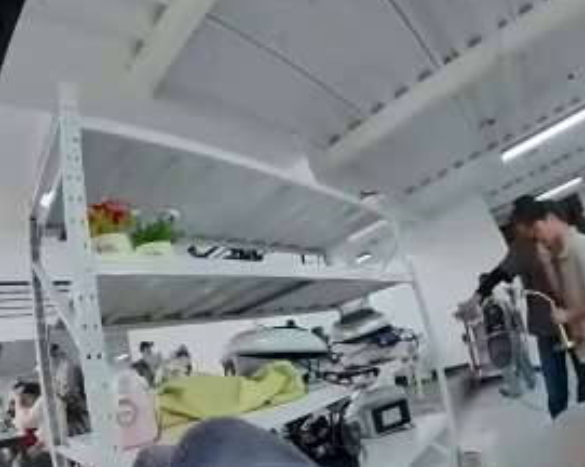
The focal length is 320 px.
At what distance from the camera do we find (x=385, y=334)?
162.4 cm

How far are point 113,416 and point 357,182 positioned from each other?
11.534ft

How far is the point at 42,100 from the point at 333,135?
2431 mm

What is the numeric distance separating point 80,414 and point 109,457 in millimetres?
2135

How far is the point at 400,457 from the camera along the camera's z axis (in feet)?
4.196

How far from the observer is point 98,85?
61.53 inches

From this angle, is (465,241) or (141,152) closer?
(141,152)

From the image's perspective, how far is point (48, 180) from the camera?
2.975ft

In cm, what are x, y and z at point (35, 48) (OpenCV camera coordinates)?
(-123.3, -107.9, 133.0)

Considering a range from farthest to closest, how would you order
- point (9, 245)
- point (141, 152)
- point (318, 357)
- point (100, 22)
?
point (9, 245) > point (100, 22) > point (318, 357) > point (141, 152)

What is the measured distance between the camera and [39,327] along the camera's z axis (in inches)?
33.78

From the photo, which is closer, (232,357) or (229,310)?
(232,357)

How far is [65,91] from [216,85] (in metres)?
1.543

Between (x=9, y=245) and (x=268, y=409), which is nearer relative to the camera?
(x=268, y=409)

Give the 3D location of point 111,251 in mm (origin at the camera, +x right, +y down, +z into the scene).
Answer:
(-415, 29, 682)

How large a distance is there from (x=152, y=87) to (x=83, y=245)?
1494mm

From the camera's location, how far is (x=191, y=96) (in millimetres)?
2110

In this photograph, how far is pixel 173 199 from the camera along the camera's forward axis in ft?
4.179

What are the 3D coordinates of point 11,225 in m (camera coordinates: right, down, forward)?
(-5.687, -0.472, 5.210)

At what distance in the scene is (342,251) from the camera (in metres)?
2.496

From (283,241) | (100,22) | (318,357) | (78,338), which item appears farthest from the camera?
(283,241)

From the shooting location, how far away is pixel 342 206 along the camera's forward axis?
186.5 centimetres

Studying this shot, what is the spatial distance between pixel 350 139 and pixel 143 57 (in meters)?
2.003
